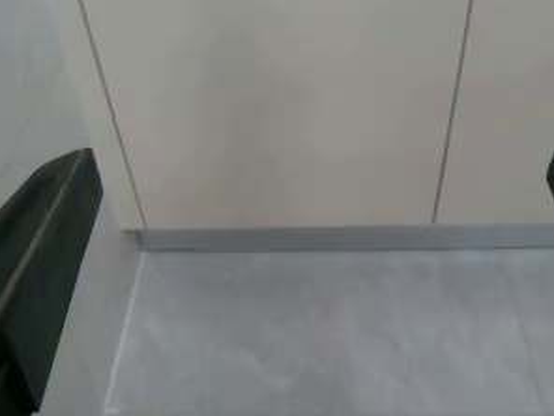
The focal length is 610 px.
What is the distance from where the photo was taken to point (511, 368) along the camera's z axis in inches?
31.45

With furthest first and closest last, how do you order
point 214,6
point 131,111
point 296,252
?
point 296,252 > point 131,111 > point 214,6

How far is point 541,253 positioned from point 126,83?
66.4 cm

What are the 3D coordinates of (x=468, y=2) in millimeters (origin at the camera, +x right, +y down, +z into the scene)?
(192, -207, 601)

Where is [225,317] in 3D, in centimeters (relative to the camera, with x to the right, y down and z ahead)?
(-7.5, 15.4, 86.4)

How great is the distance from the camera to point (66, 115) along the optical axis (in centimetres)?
66.3

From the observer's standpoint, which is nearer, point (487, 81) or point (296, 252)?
point (487, 81)

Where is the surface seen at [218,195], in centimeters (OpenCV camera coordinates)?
(-7.9, -1.7, 79.7)

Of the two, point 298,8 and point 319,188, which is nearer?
point 298,8

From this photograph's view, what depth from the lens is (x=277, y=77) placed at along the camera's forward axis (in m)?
0.67

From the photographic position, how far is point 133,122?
71.4 cm

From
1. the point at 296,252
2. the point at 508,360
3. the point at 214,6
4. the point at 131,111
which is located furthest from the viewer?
the point at 296,252

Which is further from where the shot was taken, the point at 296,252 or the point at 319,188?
the point at 296,252

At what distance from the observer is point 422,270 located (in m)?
0.91

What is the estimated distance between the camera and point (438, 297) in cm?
88.0

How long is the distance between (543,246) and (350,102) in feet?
1.46

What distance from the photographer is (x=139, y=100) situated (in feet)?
2.26

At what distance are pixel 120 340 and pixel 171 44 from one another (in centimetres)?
42.4

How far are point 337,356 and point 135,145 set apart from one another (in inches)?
15.15

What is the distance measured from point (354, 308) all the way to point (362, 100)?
0.32 metres

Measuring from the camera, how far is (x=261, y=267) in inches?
36.46

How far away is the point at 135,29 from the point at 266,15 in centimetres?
13.8

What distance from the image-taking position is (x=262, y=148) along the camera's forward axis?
2.424 feet
